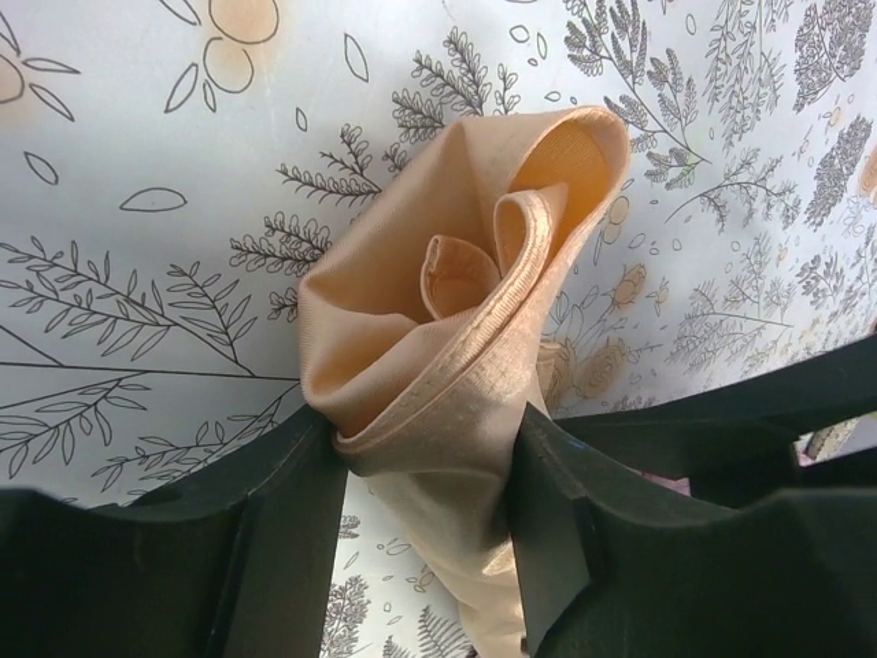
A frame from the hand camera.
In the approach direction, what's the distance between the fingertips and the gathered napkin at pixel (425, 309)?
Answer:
0.5 inches
